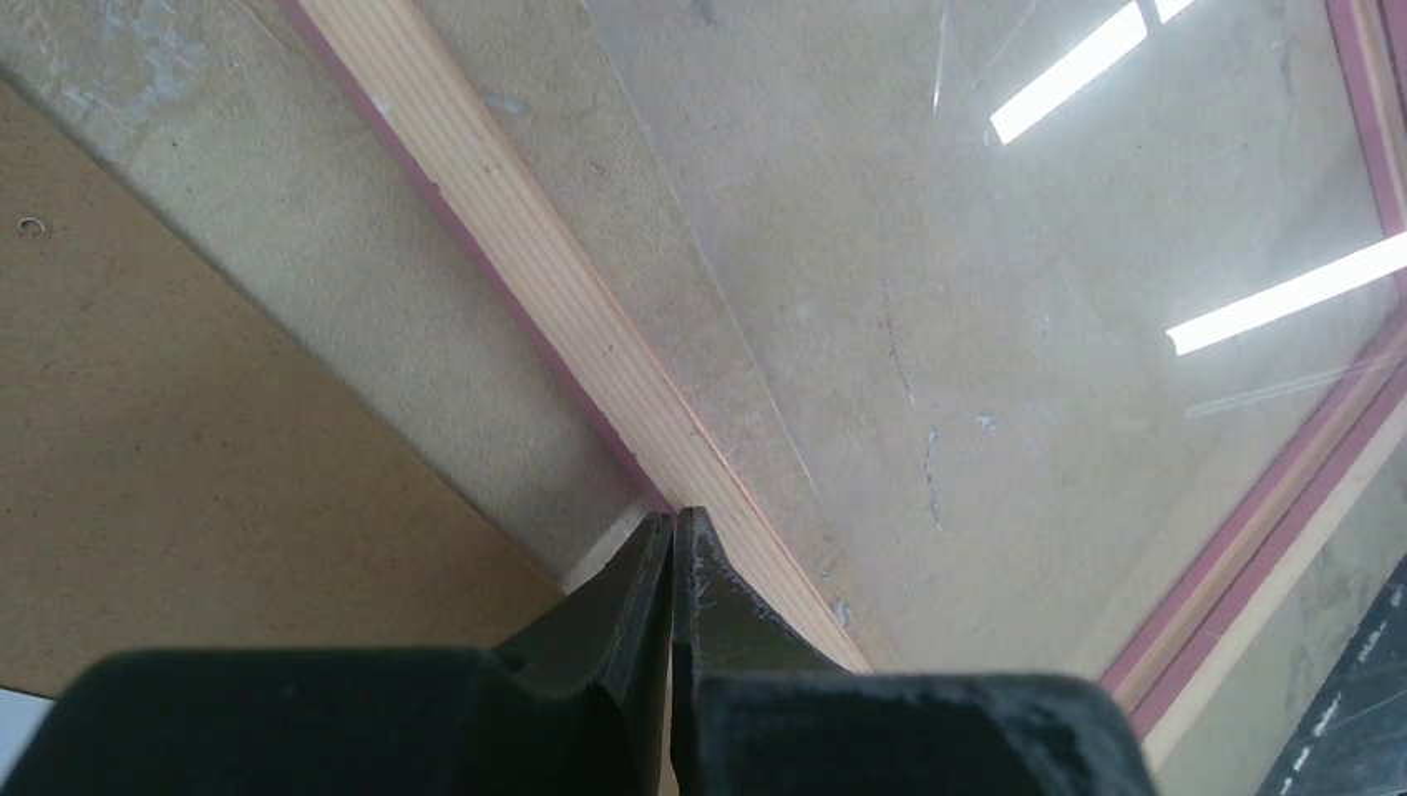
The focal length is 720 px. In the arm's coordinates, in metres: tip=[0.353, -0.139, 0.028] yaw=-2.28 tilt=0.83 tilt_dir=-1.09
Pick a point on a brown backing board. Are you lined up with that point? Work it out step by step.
Brown backing board: pixel (226, 514)
Spot straight below the gripper: (647, 506)
Gap right in the picture ≈ -0.083 m
Gap up in the picture ≈ 0.006 m
Picture right, in the arm's axes = (cos(yaw), sin(yaw)) = (cos(-2.28), sin(-2.28)) = (-0.651, -0.759)
Picture up, in the arm's axes = (-sin(yaw), cos(yaw)) = (0.759, -0.651)
Move = gap right · picture right + gap up · picture up = -0.083 · (-0.651, -0.759) + 0.006 · (0.759, -0.651) = (0.059, 0.059) m
Target = tip + move = (0.353, -0.139) + (0.059, 0.059) = (0.412, -0.080) m
Length of the move = √(0.059² + 0.059²) = 0.083 m
Lined up (within 0.02 m)? 0.083 ≥ 0.02, so no
